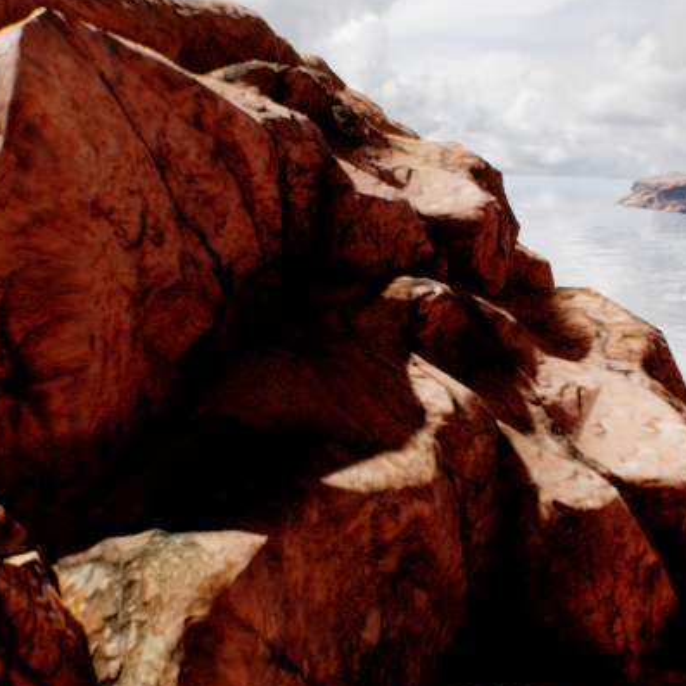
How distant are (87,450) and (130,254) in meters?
6.24

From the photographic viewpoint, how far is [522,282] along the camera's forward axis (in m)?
40.1

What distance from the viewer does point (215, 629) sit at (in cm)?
888

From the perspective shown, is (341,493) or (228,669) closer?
(228,669)

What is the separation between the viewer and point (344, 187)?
26115mm

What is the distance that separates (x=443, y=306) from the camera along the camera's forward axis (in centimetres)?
2311

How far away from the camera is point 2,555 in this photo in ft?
31.4

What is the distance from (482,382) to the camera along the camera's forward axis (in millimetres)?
23347

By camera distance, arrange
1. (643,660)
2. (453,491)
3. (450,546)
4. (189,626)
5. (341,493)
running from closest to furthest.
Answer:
(189,626)
(341,493)
(450,546)
(453,491)
(643,660)

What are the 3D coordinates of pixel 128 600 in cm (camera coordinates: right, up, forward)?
(-362, -437, 975)

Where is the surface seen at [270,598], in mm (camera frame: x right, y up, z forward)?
(-1287, -4634, 10306)

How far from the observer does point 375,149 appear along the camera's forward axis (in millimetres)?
33117

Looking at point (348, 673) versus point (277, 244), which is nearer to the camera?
point (348, 673)

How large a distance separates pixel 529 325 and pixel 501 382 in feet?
19.3

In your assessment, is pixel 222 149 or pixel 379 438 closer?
pixel 379 438

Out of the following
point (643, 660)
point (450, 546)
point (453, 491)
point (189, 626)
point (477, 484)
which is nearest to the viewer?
point (189, 626)

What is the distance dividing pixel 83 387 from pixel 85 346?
1025mm

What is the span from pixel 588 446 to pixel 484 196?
14551 mm

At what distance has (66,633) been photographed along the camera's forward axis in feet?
29.7

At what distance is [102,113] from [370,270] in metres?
13.1

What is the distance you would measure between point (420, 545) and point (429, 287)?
1175 cm

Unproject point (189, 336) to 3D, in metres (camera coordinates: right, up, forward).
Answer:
(-4.90, 0.25, 18.05)

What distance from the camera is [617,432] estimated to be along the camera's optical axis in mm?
23187
